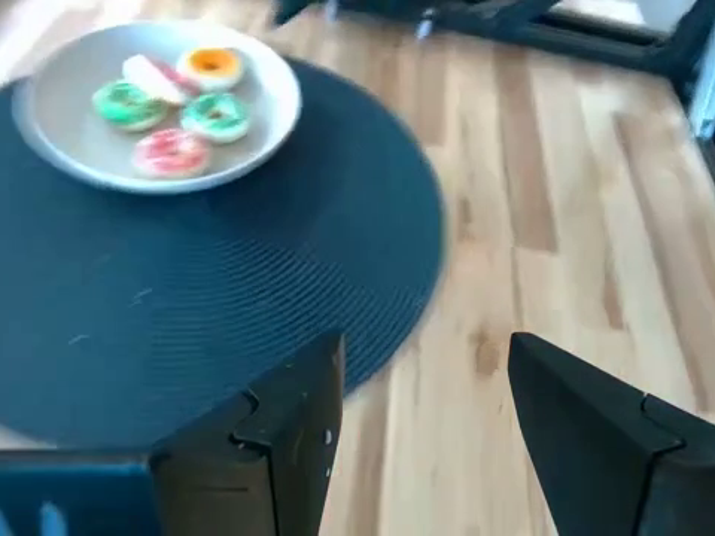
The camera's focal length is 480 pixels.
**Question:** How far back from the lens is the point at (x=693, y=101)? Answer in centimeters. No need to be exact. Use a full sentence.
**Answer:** Along the camera's viewing axis, the point at (x=693, y=101) is 54 centimeters out.

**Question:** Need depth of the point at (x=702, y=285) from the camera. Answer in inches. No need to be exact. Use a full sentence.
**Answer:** From where the picture was taken, the point at (x=702, y=285) is about 15 inches away.

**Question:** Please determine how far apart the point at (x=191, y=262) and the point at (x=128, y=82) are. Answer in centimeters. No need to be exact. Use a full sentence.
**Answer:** The vector from the point at (x=191, y=262) to the point at (x=128, y=82) has a length of 17 centimeters.

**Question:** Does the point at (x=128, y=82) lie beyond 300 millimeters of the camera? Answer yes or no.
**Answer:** yes

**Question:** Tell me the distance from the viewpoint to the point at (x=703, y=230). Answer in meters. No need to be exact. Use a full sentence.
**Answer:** The z-distance from the camera to the point at (x=703, y=230) is 0.43 meters.

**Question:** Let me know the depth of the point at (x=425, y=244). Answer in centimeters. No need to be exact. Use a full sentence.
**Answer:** From where the picture was taken, the point at (x=425, y=244) is about 37 centimeters away.

